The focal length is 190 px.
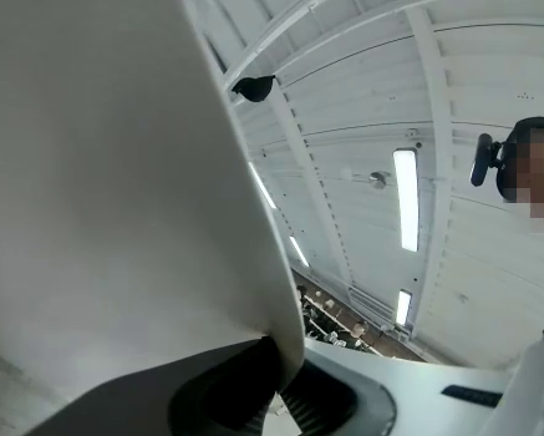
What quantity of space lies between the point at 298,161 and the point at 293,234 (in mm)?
1607

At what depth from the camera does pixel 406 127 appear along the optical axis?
5.318ft

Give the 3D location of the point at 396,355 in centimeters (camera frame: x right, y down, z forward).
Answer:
(267.0, 282.4, 293.7)

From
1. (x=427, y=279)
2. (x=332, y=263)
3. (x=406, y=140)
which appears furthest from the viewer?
(x=332, y=263)

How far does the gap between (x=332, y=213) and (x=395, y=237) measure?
1.00 metres

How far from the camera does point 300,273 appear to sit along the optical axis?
15.038 feet

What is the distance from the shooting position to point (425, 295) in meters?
2.42

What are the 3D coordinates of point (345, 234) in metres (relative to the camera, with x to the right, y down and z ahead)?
(1.224, 0.266, 3.024)

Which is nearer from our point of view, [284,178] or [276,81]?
[276,81]

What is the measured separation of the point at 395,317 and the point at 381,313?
0.33 m

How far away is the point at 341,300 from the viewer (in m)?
4.21

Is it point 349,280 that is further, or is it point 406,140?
point 349,280

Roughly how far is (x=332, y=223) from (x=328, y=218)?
120 mm

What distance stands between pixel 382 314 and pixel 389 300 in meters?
0.53

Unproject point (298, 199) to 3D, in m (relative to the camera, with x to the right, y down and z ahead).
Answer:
(0.437, -0.306, 3.158)

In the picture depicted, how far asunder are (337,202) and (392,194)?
2.603ft

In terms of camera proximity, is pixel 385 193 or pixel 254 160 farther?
pixel 254 160

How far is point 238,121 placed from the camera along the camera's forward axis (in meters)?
2.78

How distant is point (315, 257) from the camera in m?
3.84

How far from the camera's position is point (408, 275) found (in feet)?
8.81

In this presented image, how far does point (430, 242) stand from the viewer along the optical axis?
6.931ft

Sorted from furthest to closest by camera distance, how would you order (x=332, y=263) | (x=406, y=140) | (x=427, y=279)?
(x=332, y=263) > (x=427, y=279) > (x=406, y=140)

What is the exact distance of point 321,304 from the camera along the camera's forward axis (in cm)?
423.8
